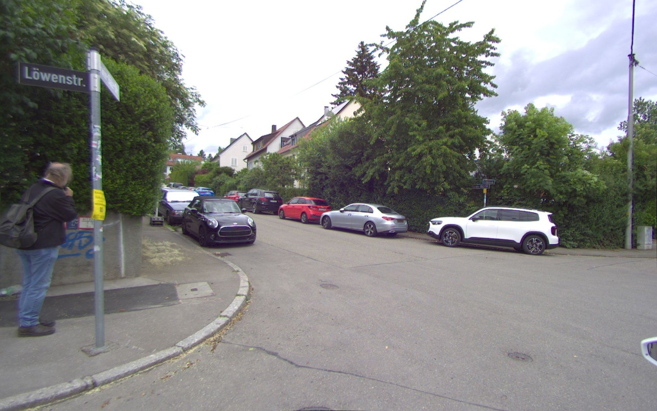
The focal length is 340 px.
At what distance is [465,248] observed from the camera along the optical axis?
40.6 feet

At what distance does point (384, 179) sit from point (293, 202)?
5638 mm

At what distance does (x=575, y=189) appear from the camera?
14.5 metres

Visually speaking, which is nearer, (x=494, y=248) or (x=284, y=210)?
(x=494, y=248)

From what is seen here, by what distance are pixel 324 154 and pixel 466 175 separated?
37.3ft

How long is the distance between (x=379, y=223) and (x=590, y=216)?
33.1 ft

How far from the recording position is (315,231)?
1497cm

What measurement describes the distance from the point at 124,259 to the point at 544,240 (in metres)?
13.1

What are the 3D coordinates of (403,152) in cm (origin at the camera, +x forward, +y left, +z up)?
(1693, -363, 266)

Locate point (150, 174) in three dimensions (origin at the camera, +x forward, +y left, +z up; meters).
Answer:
(6.15, 3.29, 0.58)

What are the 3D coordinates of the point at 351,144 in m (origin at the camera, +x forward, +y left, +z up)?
(20.72, -1.29, 3.74)

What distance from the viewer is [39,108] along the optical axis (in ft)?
16.9

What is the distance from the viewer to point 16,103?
489cm

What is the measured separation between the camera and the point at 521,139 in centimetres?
1599

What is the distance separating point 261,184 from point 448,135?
20.4m

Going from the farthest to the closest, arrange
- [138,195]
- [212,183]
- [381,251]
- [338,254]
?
[212,183] → [381,251] → [338,254] → [138,195]

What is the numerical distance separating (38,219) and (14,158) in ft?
7.47

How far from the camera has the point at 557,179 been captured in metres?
15.1

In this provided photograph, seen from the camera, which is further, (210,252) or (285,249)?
(285,249)

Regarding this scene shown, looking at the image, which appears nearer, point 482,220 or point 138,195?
point 138,195

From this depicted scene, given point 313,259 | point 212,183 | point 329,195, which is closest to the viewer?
point 313,259

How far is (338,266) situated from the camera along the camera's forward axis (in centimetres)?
793

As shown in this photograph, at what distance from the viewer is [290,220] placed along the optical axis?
19.4 metres
